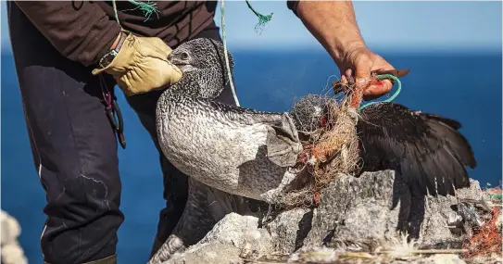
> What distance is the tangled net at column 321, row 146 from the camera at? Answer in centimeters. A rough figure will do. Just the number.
187
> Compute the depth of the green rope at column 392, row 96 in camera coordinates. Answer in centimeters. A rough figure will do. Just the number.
190
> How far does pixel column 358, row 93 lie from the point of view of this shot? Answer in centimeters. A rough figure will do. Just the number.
190
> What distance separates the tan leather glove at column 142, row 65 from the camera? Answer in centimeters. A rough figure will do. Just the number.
203
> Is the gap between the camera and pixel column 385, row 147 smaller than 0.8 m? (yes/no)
No
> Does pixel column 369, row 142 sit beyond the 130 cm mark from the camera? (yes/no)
Yes
